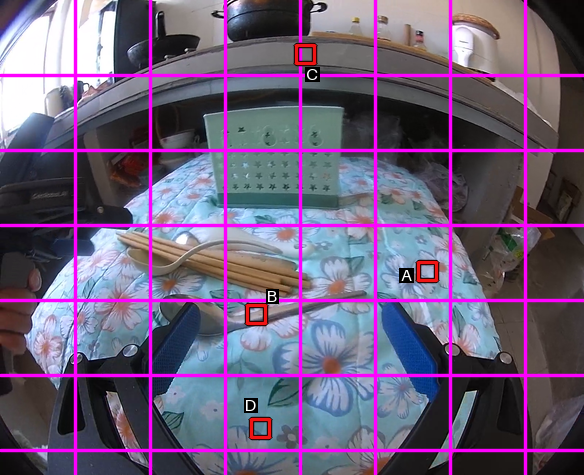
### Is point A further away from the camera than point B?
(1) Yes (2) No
1

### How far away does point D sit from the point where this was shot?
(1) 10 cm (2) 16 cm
1

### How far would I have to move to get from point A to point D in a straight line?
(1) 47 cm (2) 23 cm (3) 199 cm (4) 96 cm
2

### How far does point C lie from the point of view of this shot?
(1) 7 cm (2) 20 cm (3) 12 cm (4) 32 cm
4

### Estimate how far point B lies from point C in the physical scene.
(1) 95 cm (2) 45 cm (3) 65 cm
2

